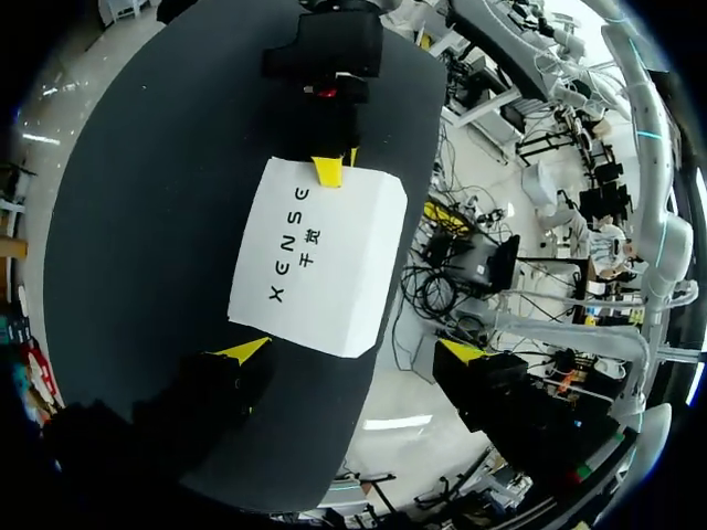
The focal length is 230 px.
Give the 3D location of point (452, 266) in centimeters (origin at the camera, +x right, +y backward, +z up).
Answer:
(48.9, -111.1, -3.6)

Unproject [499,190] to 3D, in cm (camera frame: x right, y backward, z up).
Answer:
(115.7, -155.8, 55.5)

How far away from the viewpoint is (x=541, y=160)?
59.88 inches

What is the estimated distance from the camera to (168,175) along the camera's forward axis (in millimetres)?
230

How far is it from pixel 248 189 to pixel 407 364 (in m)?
1.155

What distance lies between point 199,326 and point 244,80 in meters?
0.376

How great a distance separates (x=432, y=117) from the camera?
37.9 cm

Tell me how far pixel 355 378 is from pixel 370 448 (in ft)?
4.478

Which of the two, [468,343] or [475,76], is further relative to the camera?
[475,76]

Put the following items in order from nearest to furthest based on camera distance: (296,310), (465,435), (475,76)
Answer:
(296,310)
(475,76)
(465,435)

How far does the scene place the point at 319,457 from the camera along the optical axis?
12.18 inches

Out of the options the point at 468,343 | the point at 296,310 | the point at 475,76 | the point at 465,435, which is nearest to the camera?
the point at 296,310

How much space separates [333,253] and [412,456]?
1.951 m

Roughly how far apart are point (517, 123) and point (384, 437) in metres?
2.389

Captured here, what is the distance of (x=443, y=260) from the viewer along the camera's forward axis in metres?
1.167

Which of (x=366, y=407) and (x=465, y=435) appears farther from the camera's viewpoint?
(x=465, y=435)

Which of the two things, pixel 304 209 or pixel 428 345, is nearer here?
pixel 304 209

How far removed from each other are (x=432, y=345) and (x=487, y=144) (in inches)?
62.86

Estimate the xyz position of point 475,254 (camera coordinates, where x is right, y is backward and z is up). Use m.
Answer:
(0.579, -1.024, 0.024)

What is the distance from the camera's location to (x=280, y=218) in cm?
23.4

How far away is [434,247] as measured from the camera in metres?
1.154

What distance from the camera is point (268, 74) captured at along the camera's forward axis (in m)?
0.269

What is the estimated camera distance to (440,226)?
1.191 metres
